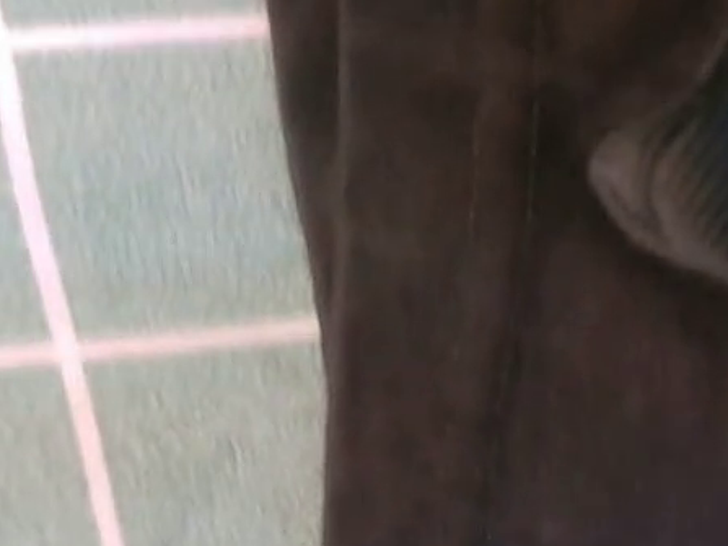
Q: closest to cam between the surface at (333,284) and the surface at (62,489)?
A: the surface at (333,284)
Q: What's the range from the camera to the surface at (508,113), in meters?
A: 0.142 m
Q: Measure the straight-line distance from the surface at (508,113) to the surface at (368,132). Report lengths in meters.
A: 0.016 m
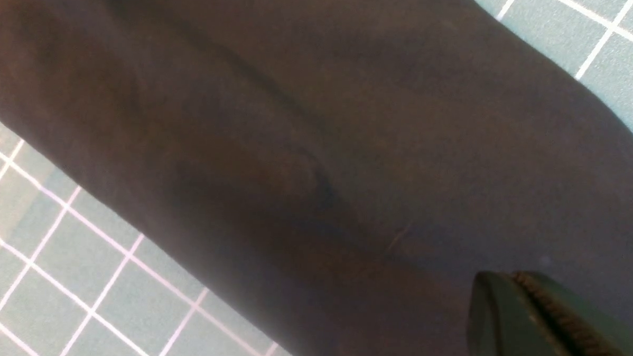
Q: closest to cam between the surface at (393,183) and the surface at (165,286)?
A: the surface at (393,183)
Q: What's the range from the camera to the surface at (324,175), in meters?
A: 0.228 m
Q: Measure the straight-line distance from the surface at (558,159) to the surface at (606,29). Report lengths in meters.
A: 0.070 m
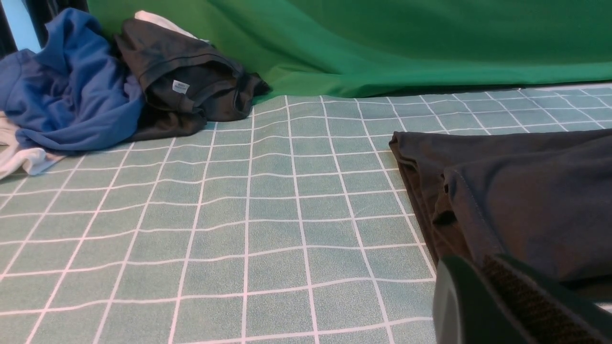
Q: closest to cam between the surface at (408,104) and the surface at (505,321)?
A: the surface at (505,321)
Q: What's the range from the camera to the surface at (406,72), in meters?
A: 0.626 m
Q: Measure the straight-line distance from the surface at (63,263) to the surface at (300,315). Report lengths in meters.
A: 0.200 m
